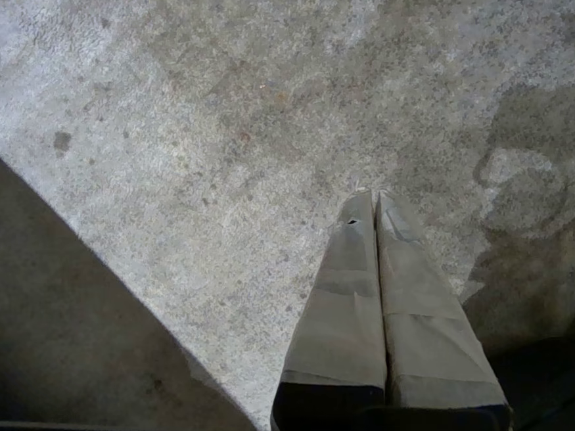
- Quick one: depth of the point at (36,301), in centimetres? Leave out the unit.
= 56.8
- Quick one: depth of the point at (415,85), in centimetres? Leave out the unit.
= 42.8
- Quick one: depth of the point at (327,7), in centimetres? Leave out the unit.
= 42.1
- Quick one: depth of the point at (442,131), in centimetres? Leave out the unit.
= 43.6
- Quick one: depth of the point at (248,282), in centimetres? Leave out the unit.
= 51.8
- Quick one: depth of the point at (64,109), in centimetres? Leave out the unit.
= 49.2
